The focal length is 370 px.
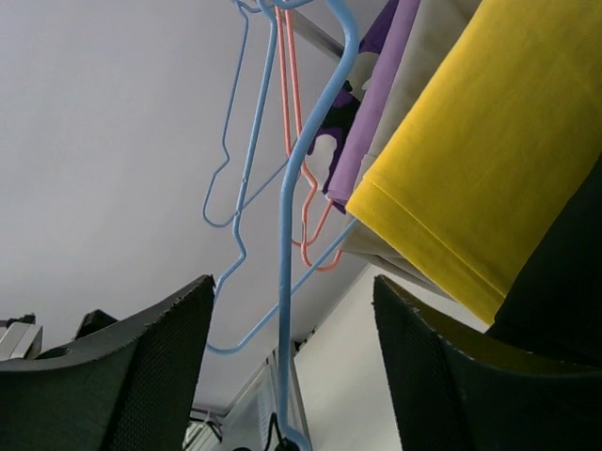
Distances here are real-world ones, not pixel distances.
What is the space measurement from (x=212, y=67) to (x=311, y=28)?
0.16m

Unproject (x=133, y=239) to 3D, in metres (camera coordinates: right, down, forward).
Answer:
(-0.299, 0.019, 0.655)

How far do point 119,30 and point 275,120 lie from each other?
245mm

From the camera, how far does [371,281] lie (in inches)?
25.96

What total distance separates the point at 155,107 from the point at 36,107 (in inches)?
6.45

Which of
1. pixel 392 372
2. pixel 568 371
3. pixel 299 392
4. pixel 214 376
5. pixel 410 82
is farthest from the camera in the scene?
pixel 214 376

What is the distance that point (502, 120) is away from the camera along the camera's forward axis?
24.7 cm

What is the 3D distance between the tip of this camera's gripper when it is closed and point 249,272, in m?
0.60

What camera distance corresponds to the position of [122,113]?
1.792 feet

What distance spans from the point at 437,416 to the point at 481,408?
0.071 ft

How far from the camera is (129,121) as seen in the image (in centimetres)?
55.4

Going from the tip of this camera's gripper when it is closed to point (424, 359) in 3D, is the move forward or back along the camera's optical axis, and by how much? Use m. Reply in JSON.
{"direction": "back", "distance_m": 0.061}

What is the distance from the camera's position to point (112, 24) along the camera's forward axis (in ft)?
1.60

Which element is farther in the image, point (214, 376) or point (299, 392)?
point (214, 376)

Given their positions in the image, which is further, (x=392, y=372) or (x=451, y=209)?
(x=451, y=209)

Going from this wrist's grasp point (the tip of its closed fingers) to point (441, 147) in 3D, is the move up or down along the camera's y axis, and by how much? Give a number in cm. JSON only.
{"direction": "up", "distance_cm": 7.4}

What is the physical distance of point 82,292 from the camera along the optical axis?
2.276 ft

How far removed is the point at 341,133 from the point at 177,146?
30.5 centimetres

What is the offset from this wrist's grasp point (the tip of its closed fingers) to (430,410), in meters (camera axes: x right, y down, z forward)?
(0.034, 0.022, -0.064)

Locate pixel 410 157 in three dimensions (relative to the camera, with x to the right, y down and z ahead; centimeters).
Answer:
(7.2, -4.7, 24.3)

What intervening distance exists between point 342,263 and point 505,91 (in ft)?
1.75

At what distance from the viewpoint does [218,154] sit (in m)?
0.60

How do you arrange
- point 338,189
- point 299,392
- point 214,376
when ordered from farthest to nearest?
1. point 214,376
2. point 299,392
3. point 338,189

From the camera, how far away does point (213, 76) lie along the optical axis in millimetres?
543

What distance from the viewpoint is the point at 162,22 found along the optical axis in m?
0.50

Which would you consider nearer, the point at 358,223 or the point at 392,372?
the point at 392,372

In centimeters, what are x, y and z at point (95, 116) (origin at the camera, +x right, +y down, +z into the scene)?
(-30.5, -16.7, 54.2)
